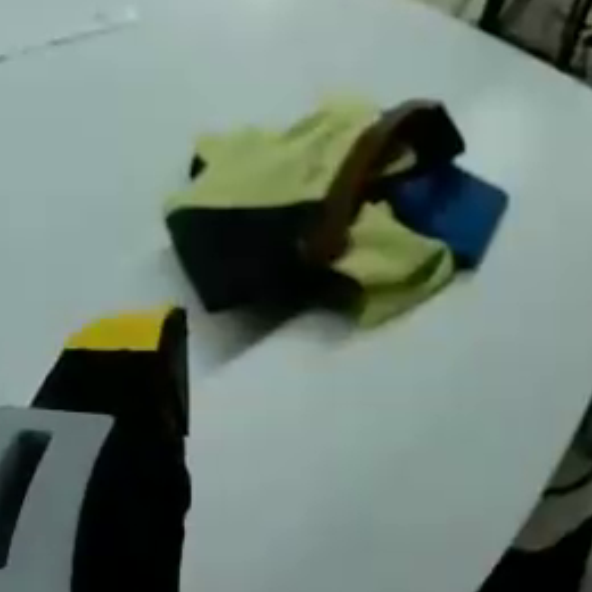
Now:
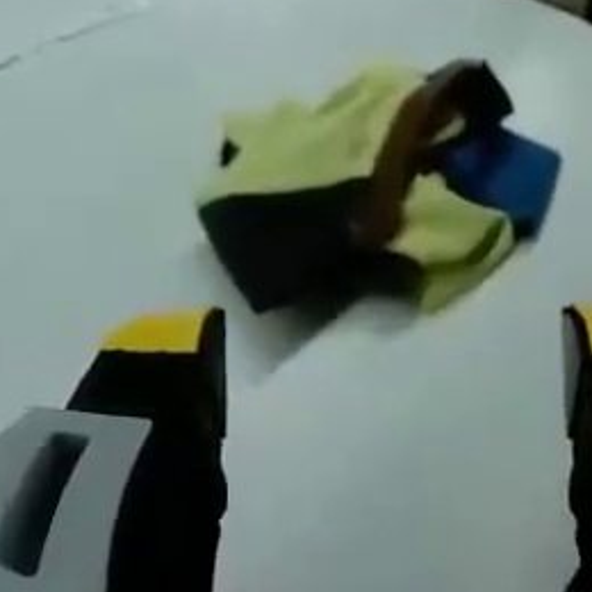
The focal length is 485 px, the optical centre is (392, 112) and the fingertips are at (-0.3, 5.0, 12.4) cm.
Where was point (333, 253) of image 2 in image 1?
[282, 268]
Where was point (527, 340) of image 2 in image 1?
[464, 360]
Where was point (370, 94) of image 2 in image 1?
[328, 126]
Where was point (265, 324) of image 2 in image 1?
[215, 325]
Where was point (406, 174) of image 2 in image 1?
[355, 201]
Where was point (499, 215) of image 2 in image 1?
[440, 245]
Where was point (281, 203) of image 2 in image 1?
[239, 218]
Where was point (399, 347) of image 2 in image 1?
[339, 357]
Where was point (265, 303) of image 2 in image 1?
[217, 306]
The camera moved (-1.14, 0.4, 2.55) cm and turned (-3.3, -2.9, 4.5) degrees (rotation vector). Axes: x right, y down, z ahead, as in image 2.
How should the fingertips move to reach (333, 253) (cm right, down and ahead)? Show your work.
Match in image 1: (282, 268)
Lens distortion: too large to triangulate
Depth by eye ≈ 22.8 cm
Right of the camera ≈ -2.9 cm
Down from the camera ≈ 6.9 cm
From the fingertips = (right, down, depth) - fingertips = (-2.9, 6.9, 22.8) - (-0.3, 5.0, 12.4) = (-2.6, 1.9, 10.4) cm
If I closed now, would that point be between the fingertips? no
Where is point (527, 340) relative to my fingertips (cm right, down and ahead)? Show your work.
Match in image 1: (464, 360)
Lens distortion: too large to triangulate
Depth by eye ≈ 23.6 cm
Right of the camera ≈ 7.3 cm
Down from the camera ≈ 12.4 cm
From the fingertips = (right, down, depth) - fingertips = (7.3, 12.4, 23.6) - (-0.3, 5.0, 12.4) = (7.6, 7.4, 11.2) cm
If I closed now, would that point be between the fingertips? no
